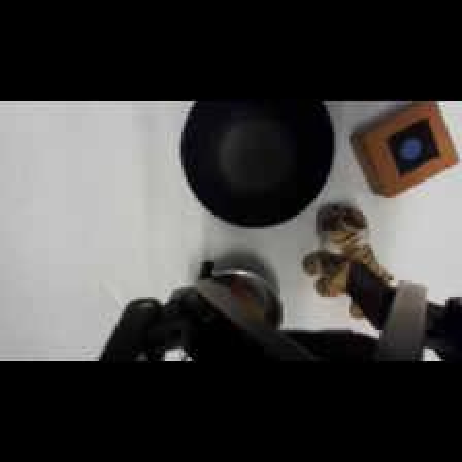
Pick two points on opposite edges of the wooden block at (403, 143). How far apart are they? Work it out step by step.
Physical size ≈ 8.5 cm
Edges: (392, 121), (422, 182)
Size in pixels = √((422 - 392)² + (182 - 121)²) = 68 px
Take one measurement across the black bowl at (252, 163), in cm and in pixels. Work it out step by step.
Physical size ≈ 17.3 cm
Edges: (184, 163), (331, 163)
Size in pixels = 331 - 184 = 147 px
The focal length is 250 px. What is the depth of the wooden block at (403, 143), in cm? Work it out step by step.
Depth = focal length · physical size / size in pixels = 250 · 8.5 / 68 = 31.2 cm
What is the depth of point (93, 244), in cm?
39.2
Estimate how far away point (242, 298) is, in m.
0.333
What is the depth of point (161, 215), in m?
0.375
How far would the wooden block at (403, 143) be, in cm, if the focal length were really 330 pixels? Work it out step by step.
Depth = focal length · physical size / size in pixels = 330 · 8.5 / 68 = 41.2 cm
